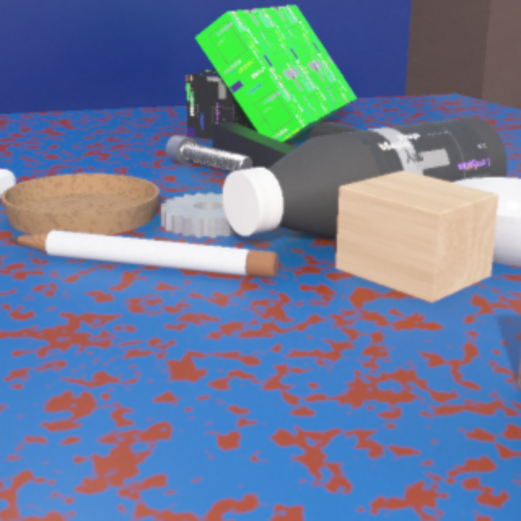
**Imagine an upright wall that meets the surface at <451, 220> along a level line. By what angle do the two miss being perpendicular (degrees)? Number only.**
89

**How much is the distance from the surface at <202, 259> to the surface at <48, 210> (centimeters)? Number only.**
12.2

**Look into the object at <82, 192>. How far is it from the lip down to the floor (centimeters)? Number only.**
1.1

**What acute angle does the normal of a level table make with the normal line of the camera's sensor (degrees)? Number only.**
70

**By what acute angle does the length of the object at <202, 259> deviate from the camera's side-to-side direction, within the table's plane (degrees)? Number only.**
15

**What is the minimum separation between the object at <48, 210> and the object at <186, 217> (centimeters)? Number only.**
0.4

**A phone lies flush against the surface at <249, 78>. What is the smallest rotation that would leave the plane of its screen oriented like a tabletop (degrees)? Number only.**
90

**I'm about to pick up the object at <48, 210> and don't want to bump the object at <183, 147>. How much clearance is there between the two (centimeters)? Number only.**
7.1

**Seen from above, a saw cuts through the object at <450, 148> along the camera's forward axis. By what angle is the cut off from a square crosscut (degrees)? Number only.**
35

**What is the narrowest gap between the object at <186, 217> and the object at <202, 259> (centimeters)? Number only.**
3.7

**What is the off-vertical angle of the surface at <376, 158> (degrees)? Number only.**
42

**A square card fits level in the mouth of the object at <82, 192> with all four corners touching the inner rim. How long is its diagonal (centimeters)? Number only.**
7.6

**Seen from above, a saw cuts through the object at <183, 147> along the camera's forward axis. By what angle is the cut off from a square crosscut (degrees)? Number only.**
43

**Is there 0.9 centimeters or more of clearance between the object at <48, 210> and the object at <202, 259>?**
Yes

